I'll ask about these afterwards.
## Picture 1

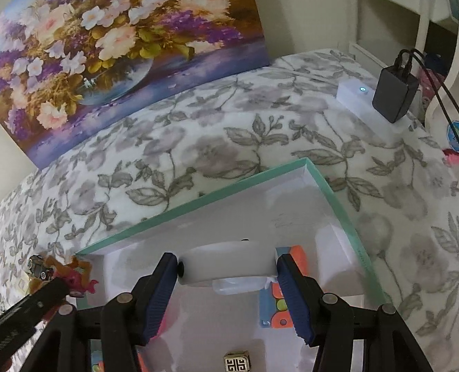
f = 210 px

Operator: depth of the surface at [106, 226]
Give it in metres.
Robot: 0.247
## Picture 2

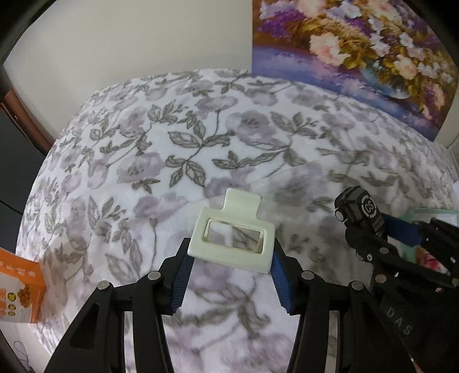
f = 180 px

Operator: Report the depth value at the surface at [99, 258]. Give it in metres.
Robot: 0.167
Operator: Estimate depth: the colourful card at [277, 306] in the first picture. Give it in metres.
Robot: 0.147
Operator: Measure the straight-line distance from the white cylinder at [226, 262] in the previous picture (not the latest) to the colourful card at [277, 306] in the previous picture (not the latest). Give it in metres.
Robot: 0.086
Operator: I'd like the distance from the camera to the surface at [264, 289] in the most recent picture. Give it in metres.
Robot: 0.152
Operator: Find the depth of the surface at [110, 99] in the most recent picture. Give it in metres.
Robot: 0.323
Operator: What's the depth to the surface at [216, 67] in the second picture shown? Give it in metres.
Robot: 0.322
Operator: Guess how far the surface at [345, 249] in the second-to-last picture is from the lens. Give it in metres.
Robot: 0.173
